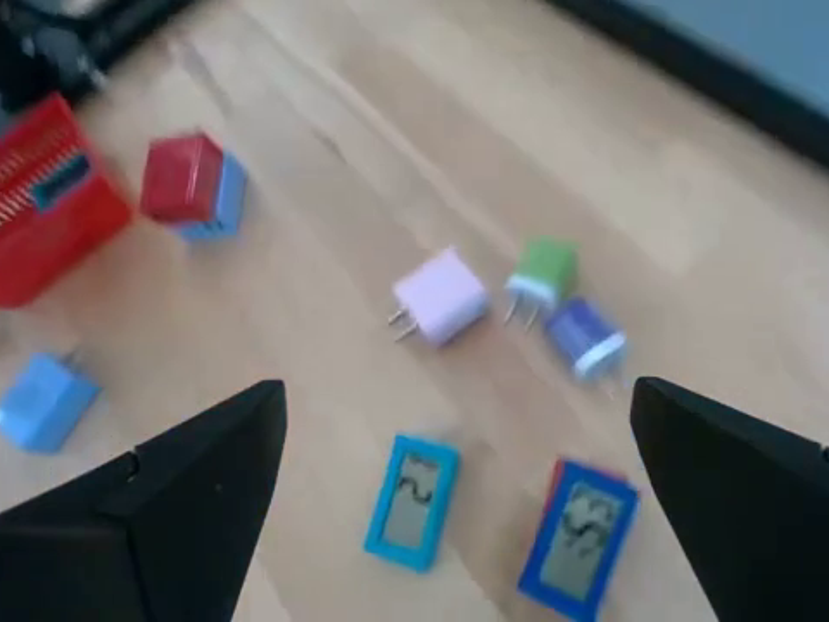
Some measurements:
The pink plug stays where it is. Does the red block near (183, 156) need to be moved left or right to reach it?
Right
So to get the red block near (183, 156) to the blue clock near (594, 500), are we moving it closer to the camera or farther from the camera?
Closer
which direction does the blue clock need to go to line up with the gripper, right or left as seen in the picture?
Left
Looking from the blue clock in the image, is the pink plug up or down?
Up
